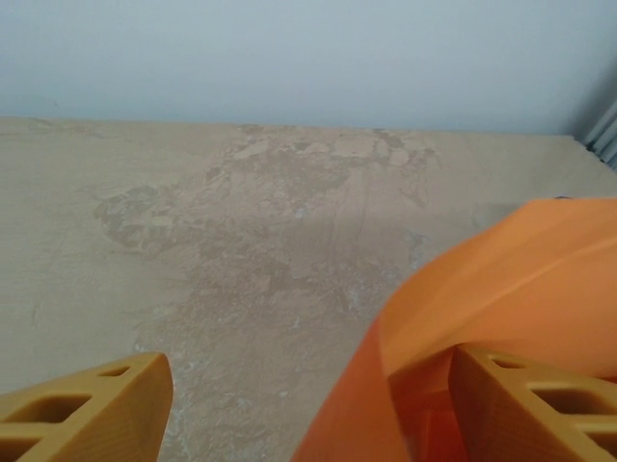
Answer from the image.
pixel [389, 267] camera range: 33 centimetres.
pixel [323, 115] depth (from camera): 53 centimetres.
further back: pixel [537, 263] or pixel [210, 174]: Pixel [210, 174].
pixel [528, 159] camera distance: 52 centimetres.
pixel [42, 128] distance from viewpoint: 38 centimetres.
